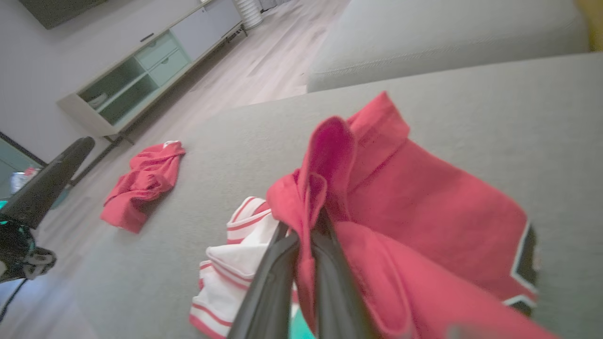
What's the depth to point (196, 143) in centimetres? Number only.
49.2
Please report the distance between the lens and point (448, 66). [centimetres] Number only.
44.5
In this picture, how far from the camera is point (110, 126) in centimetres? Number only.
171.1
When you look at this picture and think about how far things are from the camera, which would you say is nearer, point (182, 65) or point (223, 175)?
point (223, 175)
If you measured straight from point (196, 143) to point (186, 92) with a ruler, what would you get in centimetres? Number only.
212.7
Please give distance of point (240, 115) from point (448, 66). [centimetres] Number only.
42.9
Can you measure point (110, 126) to point (182, 65) in centimetres? Number only.
88.9
From this vantage point, how far off is point (240, 115) in centimetres? Number only.
49.8
